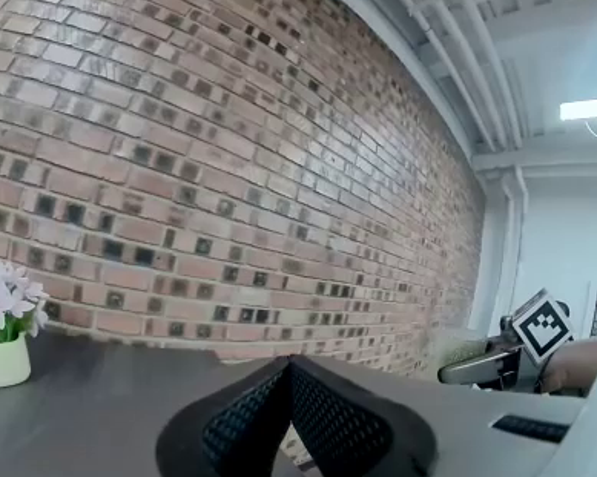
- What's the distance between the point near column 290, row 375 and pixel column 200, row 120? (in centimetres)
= 66.9
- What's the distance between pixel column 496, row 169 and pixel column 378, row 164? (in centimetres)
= 198.7
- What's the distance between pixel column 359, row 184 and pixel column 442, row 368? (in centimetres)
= 82.1
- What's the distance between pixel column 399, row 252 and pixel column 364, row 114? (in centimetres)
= 73.2
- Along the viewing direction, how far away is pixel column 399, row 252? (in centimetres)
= 120.4
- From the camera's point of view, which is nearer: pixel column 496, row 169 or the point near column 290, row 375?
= point near column 290, row 375
